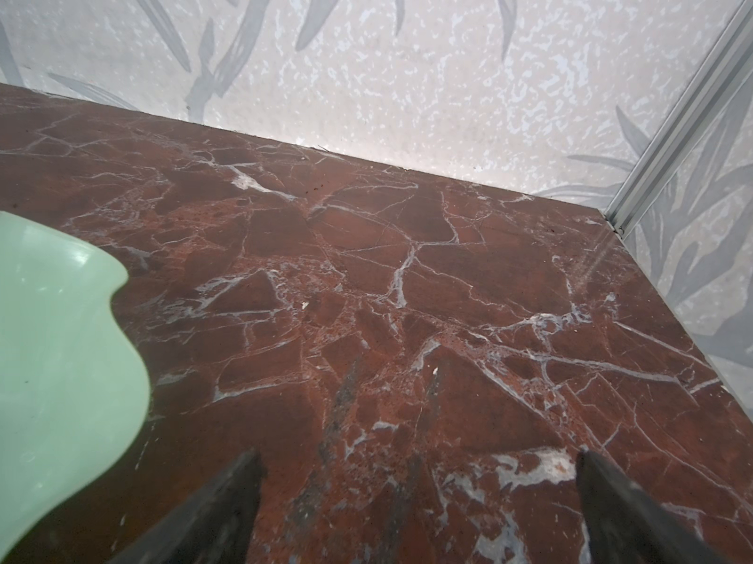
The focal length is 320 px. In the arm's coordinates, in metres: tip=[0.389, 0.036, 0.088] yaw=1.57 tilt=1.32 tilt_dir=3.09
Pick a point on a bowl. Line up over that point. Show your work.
Bowl: pixel (60, 372)
Where the gripper would land: (379, 538)
Offset right in the picture ≈ -0.143 m
Offset up in the picture ≈ 0.043 m
Picture right, in the arm's axes = (cos(yaw), sin(yaw)) = (cos(1.57), sin(1.57)) = (0.001, 1.000)
Picture up, in the arm's axes = (-sin(yaw), cos(yaw)) = (-1.000, 0.001)
Move = offset right · picture right + offset up · picture up = -0.143 · (0.001, 1.000) + 0.043 · (-1.000, 0.001) = (-0.043, -0.143) m
New position = tip + move = (0.389, 0.036) + (-0.043, -0.143) = (0.346, -0.107) m
Distance to move = √((-0.043)² + (-0.143)²) = 0.149 m
Already lined up (within 0.02 m)? 0.149 ≥ 0.02, so no
